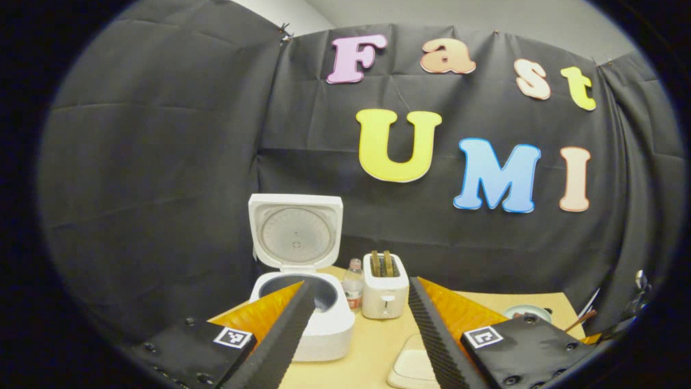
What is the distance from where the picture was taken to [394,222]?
91.1 cm

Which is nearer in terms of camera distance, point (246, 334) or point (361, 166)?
point (246, 334)

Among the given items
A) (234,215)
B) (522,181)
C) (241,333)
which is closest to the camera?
(241,333)

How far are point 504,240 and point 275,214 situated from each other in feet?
2.937

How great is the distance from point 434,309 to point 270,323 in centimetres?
8.8

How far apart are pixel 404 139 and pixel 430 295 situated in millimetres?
844

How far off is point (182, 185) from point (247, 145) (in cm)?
43.2

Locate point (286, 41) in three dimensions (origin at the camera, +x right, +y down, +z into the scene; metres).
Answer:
(-0.426, -1.144, 1.076)

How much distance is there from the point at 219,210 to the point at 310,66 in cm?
99.3

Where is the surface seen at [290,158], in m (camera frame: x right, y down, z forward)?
(-0.282, -0.203, 1.063)

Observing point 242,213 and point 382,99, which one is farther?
point 242,213

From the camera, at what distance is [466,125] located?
2.481 ft

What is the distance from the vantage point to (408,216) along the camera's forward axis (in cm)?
88.8

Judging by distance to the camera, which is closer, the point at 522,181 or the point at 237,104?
the point at 522,181

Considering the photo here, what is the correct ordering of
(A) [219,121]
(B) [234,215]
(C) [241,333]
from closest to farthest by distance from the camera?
(C) [241,333] → (A) [219,121] → (B) [234,215]

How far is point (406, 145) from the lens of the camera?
2.839 feet

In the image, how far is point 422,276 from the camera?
88.5 centimetres

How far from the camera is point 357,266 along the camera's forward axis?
0.631m

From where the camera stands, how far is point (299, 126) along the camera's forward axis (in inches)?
41.31

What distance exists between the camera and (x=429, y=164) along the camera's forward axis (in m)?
0.826

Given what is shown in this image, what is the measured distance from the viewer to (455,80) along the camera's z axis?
74.7 centimetres

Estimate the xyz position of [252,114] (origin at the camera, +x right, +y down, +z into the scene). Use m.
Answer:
(-0.508, -0.477, 1.026)

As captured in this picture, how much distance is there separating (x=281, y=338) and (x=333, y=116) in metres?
1.027
